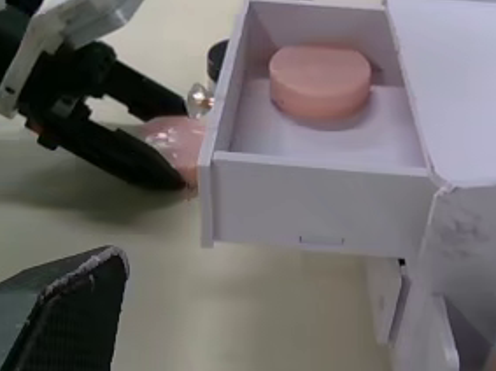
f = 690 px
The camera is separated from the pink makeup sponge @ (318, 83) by 34.4 cm.
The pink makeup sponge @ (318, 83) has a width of 5.0 cm.
